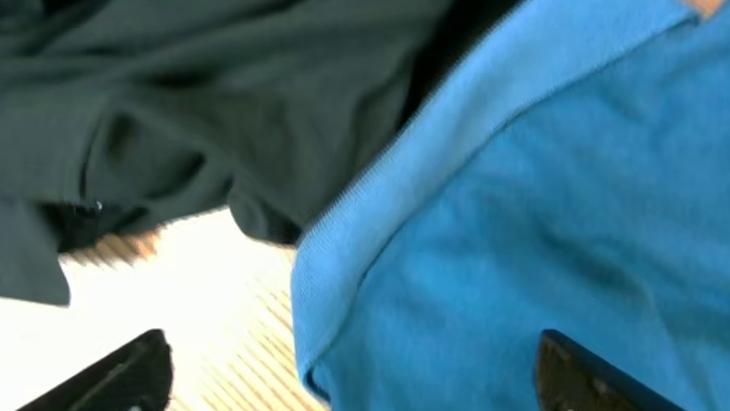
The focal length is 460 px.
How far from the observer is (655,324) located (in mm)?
185

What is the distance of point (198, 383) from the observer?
22.8 cm

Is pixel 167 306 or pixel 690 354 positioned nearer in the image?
pixel 690 354

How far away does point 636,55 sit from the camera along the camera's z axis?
17.8 cm

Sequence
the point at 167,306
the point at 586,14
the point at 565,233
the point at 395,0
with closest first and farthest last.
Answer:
the point at 395,0 → the point at 586,14 → the point at 565,233 → the point at 167,306

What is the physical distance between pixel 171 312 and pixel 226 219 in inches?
2.20

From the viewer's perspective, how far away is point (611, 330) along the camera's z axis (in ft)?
0.609

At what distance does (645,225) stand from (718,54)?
7.2cm

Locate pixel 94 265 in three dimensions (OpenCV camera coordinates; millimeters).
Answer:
(-135, 30, 224)

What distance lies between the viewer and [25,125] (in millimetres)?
158

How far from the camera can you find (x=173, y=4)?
156 millimetres

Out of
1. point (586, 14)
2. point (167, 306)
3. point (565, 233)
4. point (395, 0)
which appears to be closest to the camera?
point (395, 0)

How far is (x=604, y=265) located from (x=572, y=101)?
0.068m

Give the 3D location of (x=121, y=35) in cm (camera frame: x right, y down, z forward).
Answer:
(-8.9, -6.2, 16.2)

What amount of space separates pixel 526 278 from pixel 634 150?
67 mm

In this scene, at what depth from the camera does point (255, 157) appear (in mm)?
153

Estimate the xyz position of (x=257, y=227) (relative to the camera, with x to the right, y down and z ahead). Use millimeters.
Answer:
(-39, 8, 165)

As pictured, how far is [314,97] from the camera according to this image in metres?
0.159

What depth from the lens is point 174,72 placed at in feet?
0.513

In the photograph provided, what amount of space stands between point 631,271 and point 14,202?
252 millimetres

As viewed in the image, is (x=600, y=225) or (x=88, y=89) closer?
(x=88, y=89)

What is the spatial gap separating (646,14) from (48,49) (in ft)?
0.756

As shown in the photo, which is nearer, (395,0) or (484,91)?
(395,0)
